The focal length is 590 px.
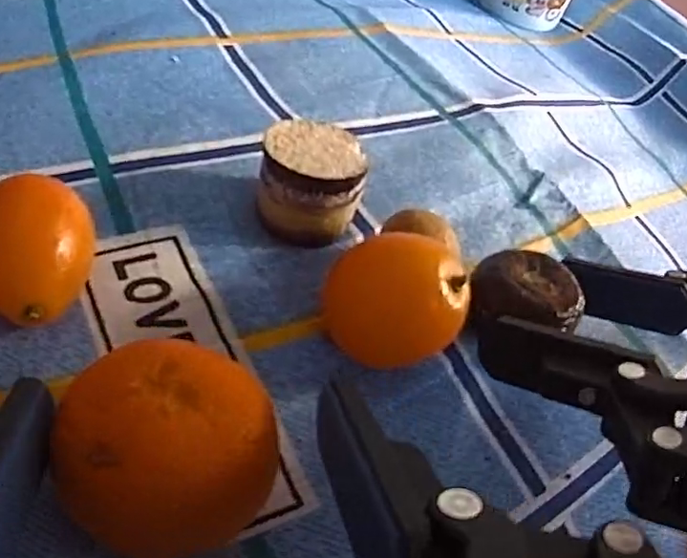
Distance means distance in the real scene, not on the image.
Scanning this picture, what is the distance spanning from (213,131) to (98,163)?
0.047 meters

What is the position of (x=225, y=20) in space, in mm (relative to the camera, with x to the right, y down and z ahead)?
(-55, -130, 268)

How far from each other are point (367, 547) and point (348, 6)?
0.309m

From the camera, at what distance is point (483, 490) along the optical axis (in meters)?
0.147

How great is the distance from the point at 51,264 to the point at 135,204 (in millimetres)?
52

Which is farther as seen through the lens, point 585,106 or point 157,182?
point 585,106

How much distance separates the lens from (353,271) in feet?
0.478

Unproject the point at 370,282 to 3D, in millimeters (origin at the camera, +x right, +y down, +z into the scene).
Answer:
(7, 1, 143)

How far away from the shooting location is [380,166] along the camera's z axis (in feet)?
0.732

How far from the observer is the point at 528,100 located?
29.8cm

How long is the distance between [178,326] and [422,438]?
0.072m

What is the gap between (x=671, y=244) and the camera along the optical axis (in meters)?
0.261

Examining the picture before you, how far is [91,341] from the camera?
13.9 centimetres

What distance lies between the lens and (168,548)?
3.82 inches

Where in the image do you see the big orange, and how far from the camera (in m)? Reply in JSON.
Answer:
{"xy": [163, 450], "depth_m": 0.093}

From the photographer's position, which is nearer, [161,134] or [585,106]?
[161,134]

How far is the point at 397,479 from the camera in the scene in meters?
0.087

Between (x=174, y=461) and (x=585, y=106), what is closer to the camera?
(x=174, y=461)
